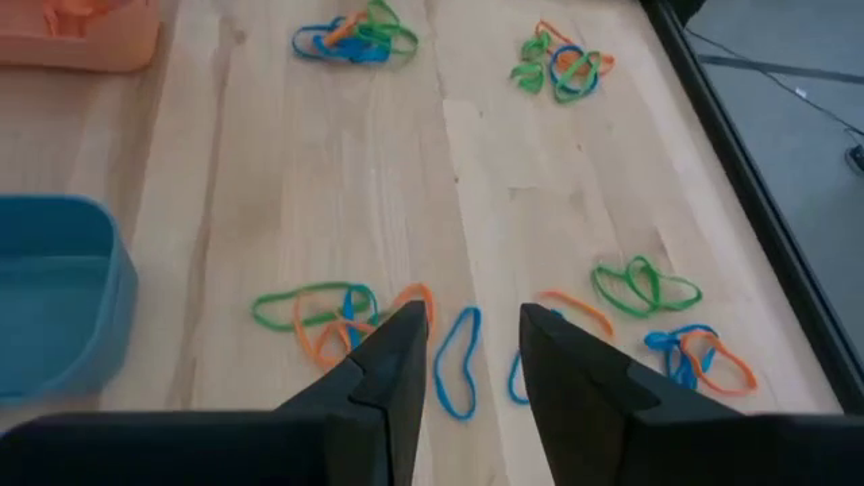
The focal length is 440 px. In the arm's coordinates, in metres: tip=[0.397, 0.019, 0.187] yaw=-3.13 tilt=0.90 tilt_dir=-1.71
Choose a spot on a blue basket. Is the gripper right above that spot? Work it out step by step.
Blue basket: pixel (68, 270)
Going straight down, the gripper lands at: (395, 426)
Error right in the picture ≈ -0.209 m
Error up in the picture ≈ 0.082 m
Picture right, in the arm's axes = (cos(yaw), sin(yaw)) = (cos(-3.13), sin(-3.13)) = (-1.000, -0.012)
Picture up, in the arm's axes = (-sin(yaw), cos(yaw)) = (0.012, -1.000)
Move = error right × picture right + error up × picture up = -0.209 × (-1.000, -0.012) + 0.082 × (0.012, -1.000) = (0.210, -0.079) m
Goal = tip + move = (0.397, 0.019) + (0.210, -0.079) = (0.607, -0.060) m
Length of the move = √(0.210² + (-0.079)²) = 0.224 m
Lined up (within 0.02 m)? 0.224 ≥ 0.02, so no
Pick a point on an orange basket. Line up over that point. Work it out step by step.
Orange basket: pixel (103, 46)
Going straight down, the gripper lands at: (395, 426)
Error right in the picture ≈ -0.230 m
Error up in the picture ≈ 0.246 m
Picture right, in the arm's axes = (cos(yaw), sin(yaw)) = (cos(-3.13), sin(-3.13)) = (-1.000, -0.012)
Picture up, in the arm's axes = (-sin(yaw), cos(yaw)) = (0.012, -1.000)
Move = error right × picture right + error up × picture up = -0.230 × (-1.000, -0.012) + 0.246 × (0.012, -1.000) = (0.233, -0.243) m
Goal = tip + move = (0.397, 0.019) + (0.233, -0.243) = (0.630, -0.224) m
Length of the move = √(0.233² + (-0.243)²) = 0.337 m
Lined up before the move (within 0.02 m)? 0.337 ≥ 0.02, so no
